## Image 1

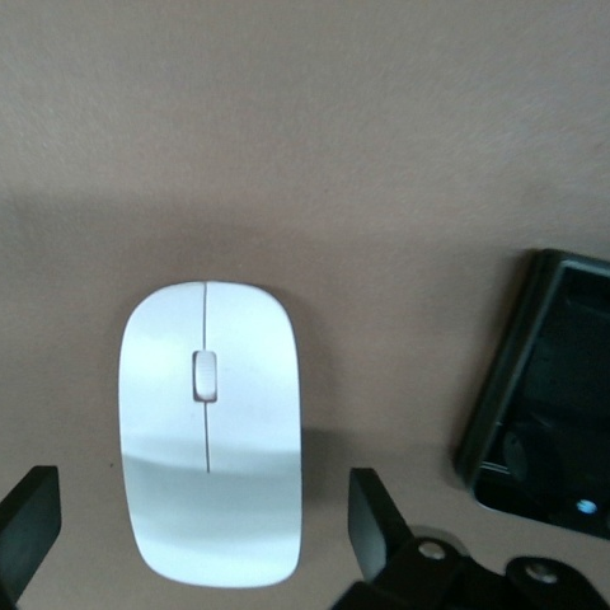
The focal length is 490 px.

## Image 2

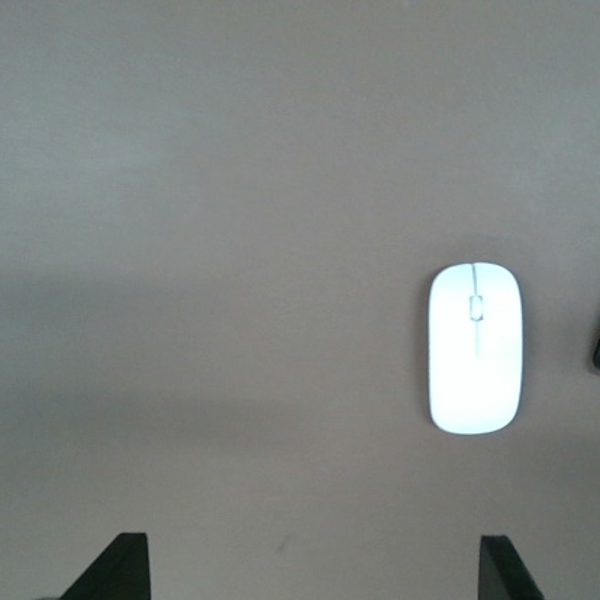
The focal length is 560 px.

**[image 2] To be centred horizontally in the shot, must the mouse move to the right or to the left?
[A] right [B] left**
B

